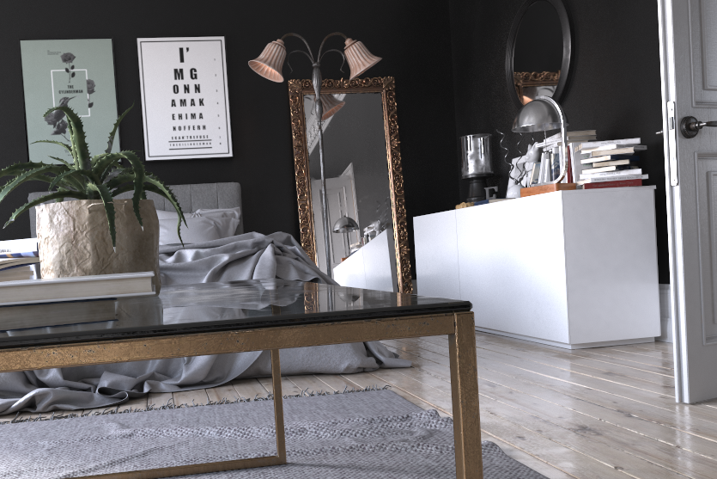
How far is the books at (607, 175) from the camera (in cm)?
436.8
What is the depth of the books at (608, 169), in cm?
437.1
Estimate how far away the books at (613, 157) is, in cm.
436.3
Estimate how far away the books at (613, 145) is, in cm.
436.3
